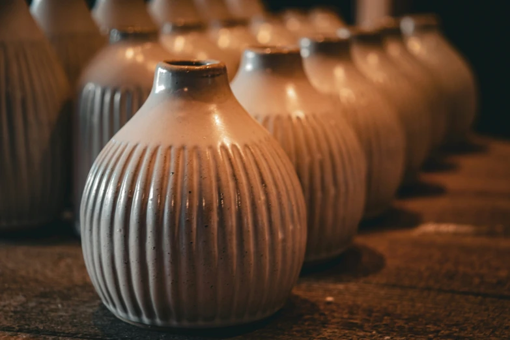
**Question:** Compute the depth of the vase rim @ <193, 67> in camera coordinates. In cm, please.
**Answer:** Depth: 54.0 cm.

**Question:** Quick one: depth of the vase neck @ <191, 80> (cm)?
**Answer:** 54.0 cm from the camera.

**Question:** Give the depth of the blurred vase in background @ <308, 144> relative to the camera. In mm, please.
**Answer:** Looks like 614 mm.

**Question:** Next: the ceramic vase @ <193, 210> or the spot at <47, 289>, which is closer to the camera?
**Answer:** Should be the ceramic vase @ <193, 210>.

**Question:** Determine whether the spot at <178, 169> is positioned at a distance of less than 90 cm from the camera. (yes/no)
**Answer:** Yes

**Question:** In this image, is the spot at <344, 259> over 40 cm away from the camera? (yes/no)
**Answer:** Yes

